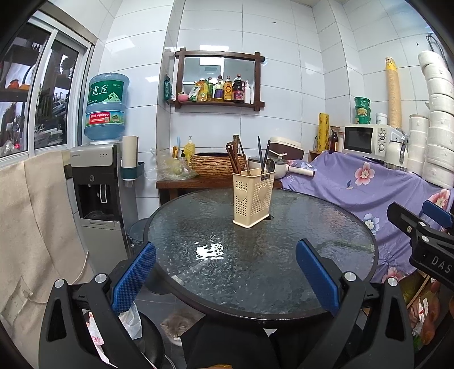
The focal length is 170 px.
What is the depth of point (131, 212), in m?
0.99
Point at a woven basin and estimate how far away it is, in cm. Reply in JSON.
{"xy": [208, 164], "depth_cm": 106.4}
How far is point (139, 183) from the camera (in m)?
1.06
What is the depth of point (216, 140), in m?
1.44
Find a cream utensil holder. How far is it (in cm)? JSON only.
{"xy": [252, 191], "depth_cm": 47.9}
